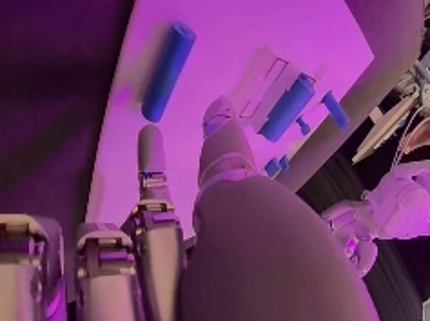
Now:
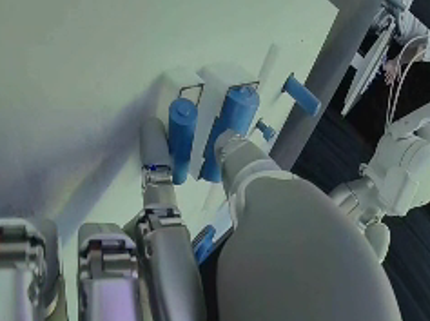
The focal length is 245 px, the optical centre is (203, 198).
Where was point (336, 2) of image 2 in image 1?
[374, 50]
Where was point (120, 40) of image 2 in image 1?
[258, 9]
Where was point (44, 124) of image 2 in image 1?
[204, 31]
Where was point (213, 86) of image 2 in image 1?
[291, 67]
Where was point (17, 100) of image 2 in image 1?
[202, 6]
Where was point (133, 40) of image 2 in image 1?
[263, 13]
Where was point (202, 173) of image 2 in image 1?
[263, 129]
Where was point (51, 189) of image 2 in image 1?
[181, 80]
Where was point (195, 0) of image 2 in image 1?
[298, 8]
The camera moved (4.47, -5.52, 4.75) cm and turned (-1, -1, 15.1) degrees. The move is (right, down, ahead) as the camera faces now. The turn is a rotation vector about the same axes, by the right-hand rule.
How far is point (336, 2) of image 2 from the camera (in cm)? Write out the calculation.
In image 1: (374, 50)
Lens distortion: too large to triangulate
Depth ≈ 24.5 cm
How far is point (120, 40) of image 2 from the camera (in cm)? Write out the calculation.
In image 1: (258, 9)
Lens distortion: too large to triangulate
Depth ≈ 8.8 cm
